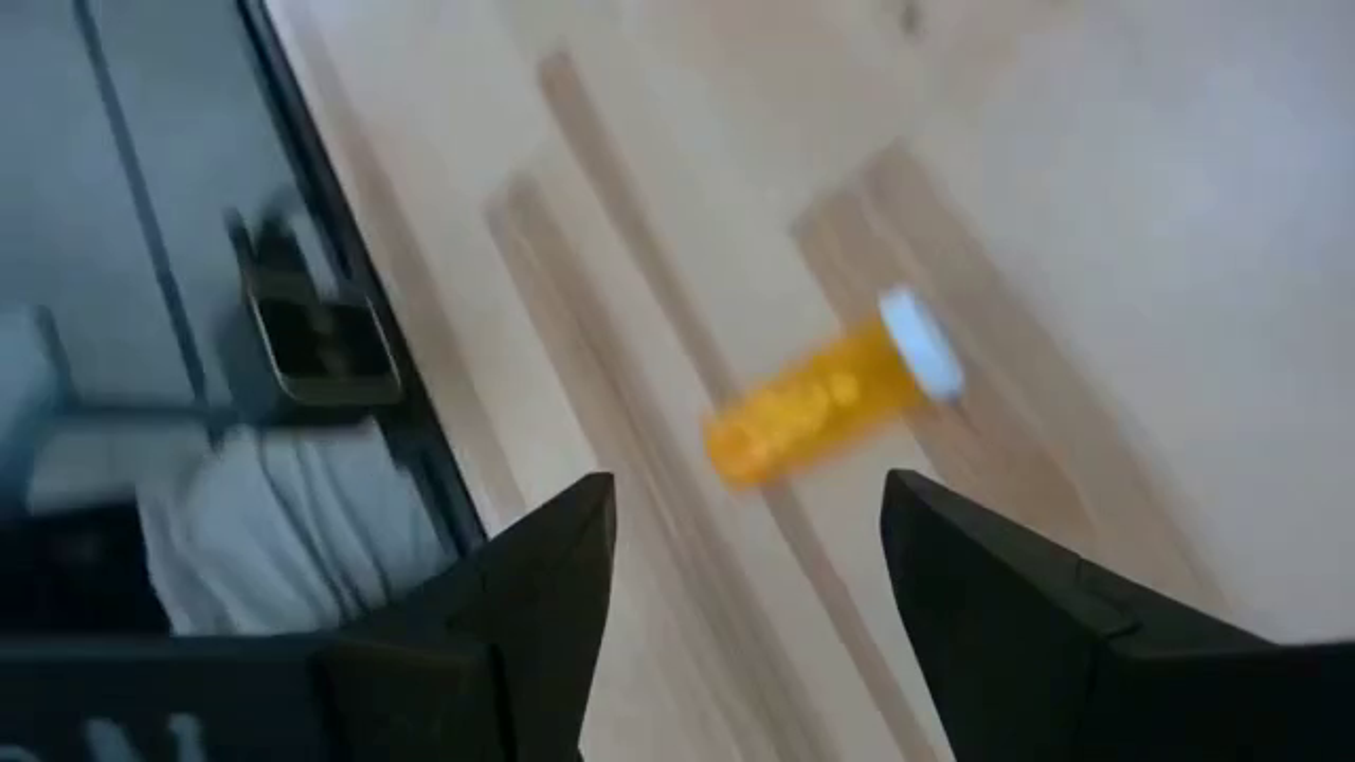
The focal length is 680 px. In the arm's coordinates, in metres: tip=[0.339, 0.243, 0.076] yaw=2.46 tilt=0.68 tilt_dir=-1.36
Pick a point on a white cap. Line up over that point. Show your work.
White cap: at (915, 331)
Where the gripper would land: (889, 467)
Error right in the picture: about 0.012 m
Error up in the picture: about 0.031 m
Picture right, in the arm's axes = (cos(yaw), sin(yaw)) = (cos(2.46), sin(2.46)) = (-0.777, 0.630)
Picture up, in the arm's axes = (-sin(yaw), cos(yaw)) = (-0.630, -0.777)
Move = error right * picture right + error up * picture up = 0.012 * (-0.777, 0.630) + 0.031 * (-0.630, -0.777) = (-0.029, -0.017) m
New position = tip + move = (0.339, 0.243) + (-0.029, -0.017) = (0.310, 0.226) m
Distance to move = sqrt((-0.029)^2 + (-0.017)^2) = 0.034 m
Lined up before moving (within 0.02 m)? 0.034 >= 0.02, so no
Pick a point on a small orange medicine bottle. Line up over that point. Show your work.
Small orange medicine bottle: at (886, 371)
Where the gripper would land: (889, 467)
Error right in the picture: about 0.002 m
Error up in the picture: about 0.024 m
Picture right, in the arm's axes = (cos(yaw), sin(yaw)) = (cos(2.46), sin(2.46)) = (-0.777, 0.630)
Picture up, in the arm's axes = (-sin(yaw), cos(yaw)) = (-0.630, -0.777)
Move = error right * picture right + error up * picture up = 0.002 * (-0.777, 0.630) + 0.024 * (-0.630, -0.777) = (-0.017, -0.017) m
New position = tip + move = (0.339, 0.243) + (-0.017, -0.017) = (0.322, 0.226) m
Distance to move = sqrt((-0.017)^2 + (-0.017)^2) = 0.024 m
Lined up before moving (within 0.02 m)? 0.024 >= 0.02, so no
